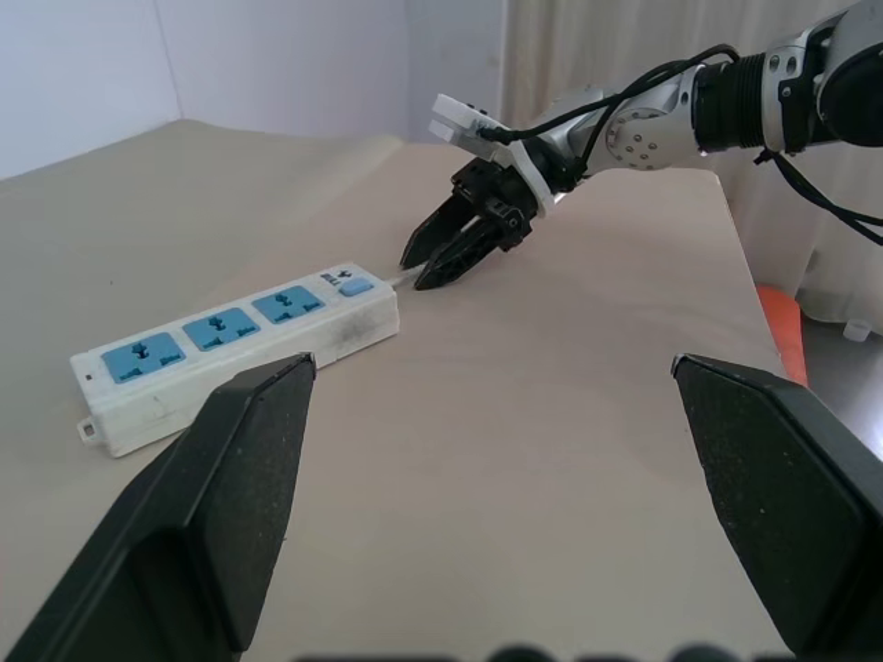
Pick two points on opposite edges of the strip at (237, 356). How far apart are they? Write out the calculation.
True span ≈ 17.3 cm
Opposite edges: (88, 408), (396, 302)
Span in pixels = √((396 - 88)² + (408 - 302)²) = 326 px
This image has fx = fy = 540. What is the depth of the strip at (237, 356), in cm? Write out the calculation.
Distance from the camera = focal length · true span / span in pixels = 540 · 17.3 / 326 = 28.7 cm
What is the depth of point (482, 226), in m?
0.386
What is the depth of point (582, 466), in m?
0.259
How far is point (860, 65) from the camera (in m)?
0.264
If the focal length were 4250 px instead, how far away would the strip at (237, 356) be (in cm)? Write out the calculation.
Distance from the camera = focal length · true span / span in pixels = 4250 · 17.3 / 326 = 225.5 cm
